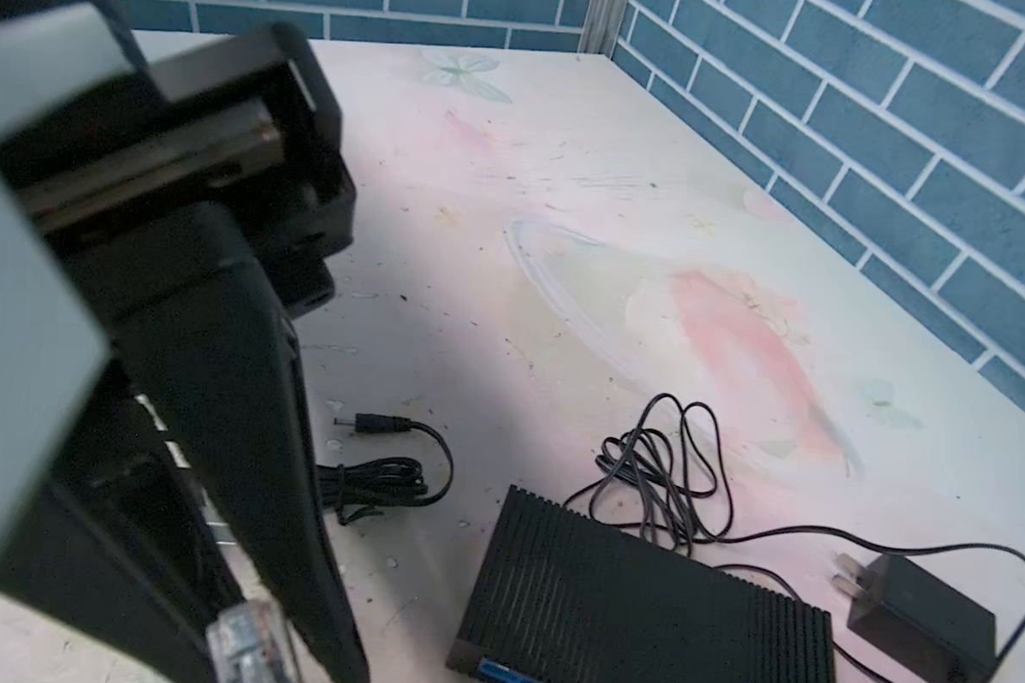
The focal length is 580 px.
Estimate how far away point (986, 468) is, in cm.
36.6
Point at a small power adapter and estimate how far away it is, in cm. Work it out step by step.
Position in the image: (915, 617)
Endpoints: (885, 654), (943, 582)
Span in the image = sqrt((943 - 885)^2 + (654 - 582)^2) = 92 px
True span ≈ 4.1 cm
Depth = focal length * true span / span in the image = 580 * 4.1 / 92 = 25.8 cm
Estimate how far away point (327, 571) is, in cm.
10.4
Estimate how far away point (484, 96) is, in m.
0.560
